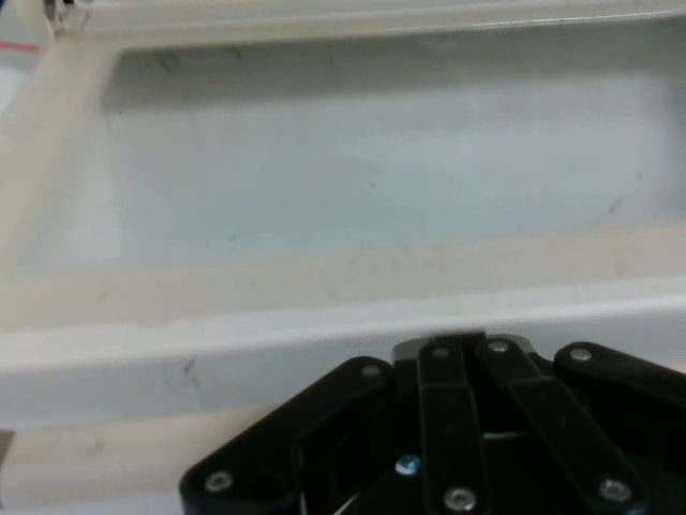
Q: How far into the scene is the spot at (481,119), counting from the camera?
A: 0.33 m.
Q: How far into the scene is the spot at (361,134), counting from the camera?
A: 0.33 m.
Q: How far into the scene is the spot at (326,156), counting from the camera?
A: 0.33 m.
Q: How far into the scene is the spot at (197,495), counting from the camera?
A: 0.10 m.
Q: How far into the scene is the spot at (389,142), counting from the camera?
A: 0.33 m.
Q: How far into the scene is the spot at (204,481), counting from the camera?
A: 0.11 m.
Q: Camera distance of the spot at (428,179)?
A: 0.33 m.
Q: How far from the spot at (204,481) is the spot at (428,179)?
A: 0.24 m.
